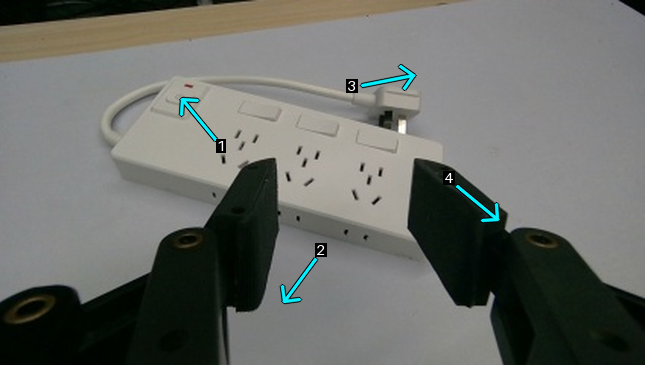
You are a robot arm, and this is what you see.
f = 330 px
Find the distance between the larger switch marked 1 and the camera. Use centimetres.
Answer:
23.6 centimetres.
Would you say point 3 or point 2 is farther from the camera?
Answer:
Point 3.
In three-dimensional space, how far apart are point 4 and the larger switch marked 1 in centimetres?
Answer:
22.4 centimetres.
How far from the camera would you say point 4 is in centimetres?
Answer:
7.6 centimetres.
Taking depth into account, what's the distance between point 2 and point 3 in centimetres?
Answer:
24.7 centimetres.
